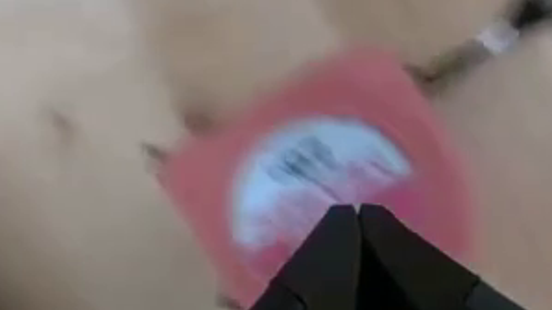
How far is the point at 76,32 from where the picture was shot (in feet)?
0.510

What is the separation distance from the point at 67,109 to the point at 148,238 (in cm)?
3.9

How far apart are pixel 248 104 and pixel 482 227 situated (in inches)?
2.52

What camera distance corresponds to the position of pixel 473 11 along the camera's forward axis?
0.143m

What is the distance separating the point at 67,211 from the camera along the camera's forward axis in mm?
155

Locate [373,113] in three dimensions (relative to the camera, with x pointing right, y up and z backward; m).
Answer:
(0.022, 0.009, -0.134)

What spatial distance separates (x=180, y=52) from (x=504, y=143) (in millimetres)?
83

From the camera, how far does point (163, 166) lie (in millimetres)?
151

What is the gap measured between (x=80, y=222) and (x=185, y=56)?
5.0cm

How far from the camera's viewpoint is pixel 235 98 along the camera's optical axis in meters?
0.150

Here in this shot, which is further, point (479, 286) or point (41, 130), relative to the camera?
point (41, 130)

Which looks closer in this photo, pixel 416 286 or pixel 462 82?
pixel 416 286

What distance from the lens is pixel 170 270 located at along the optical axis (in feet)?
0.499

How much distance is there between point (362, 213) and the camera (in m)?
0.103

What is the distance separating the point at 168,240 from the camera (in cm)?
15.2

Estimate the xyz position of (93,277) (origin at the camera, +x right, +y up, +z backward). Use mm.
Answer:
(-46, -31, -154)

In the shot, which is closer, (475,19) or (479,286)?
(479,286)

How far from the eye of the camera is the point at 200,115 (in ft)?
0.496

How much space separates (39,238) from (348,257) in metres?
0.102

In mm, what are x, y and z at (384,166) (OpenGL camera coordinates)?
(24, -3, -132)

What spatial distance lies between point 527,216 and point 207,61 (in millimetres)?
86
